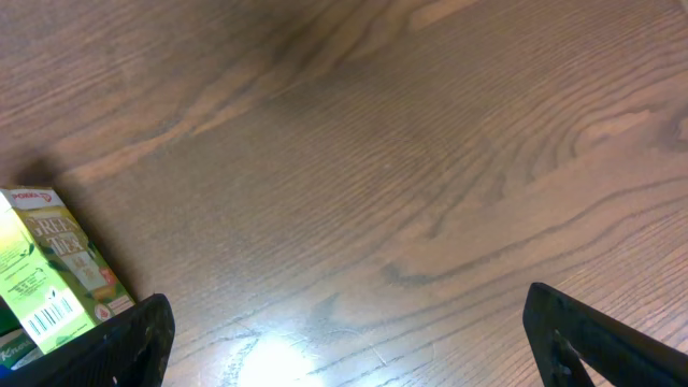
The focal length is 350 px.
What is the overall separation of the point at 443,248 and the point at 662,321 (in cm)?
23.3

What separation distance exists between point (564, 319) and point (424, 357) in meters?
0.264

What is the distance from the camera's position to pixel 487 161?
12.92 inches

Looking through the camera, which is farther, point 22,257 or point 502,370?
point 502,370

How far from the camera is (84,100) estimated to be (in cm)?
29.6

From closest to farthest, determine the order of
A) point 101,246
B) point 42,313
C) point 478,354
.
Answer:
1. point 42,313
2. point 101,246
3. point 478,354

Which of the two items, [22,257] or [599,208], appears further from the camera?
[599,208]

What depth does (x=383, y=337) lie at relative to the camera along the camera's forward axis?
309 millimetres

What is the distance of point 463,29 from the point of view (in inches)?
13.13

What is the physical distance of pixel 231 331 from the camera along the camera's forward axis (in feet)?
0.975

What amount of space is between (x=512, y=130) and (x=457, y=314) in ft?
0.593

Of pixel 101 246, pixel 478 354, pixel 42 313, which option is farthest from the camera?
pixel 478 354

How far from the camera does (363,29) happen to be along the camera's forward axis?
1.063 feet

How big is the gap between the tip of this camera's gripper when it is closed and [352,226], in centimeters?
21.8

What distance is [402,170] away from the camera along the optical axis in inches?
12.58

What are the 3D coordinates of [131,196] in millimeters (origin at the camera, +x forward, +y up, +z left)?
(295, -4, 178)

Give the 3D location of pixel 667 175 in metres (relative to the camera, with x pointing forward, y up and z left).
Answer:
(0.346, 0.016, -0.327)

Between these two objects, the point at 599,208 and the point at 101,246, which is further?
the point at 599,208

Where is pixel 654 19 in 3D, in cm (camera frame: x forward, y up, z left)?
(35.4, 17.6, -32.0)

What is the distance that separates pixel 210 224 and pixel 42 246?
0.370ft

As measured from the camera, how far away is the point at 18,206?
0.794ft

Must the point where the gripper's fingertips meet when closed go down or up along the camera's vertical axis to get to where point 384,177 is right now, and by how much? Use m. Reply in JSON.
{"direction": "up", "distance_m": 0.048}

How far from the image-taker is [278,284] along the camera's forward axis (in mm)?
303

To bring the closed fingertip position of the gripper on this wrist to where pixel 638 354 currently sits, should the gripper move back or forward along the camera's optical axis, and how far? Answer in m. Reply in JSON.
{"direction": "back", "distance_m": 0.035}

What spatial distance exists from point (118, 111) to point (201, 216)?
11.6 cm

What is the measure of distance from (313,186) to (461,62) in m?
0.184

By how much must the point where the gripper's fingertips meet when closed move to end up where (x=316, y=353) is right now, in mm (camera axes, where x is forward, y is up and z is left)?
(208, -106, 21)
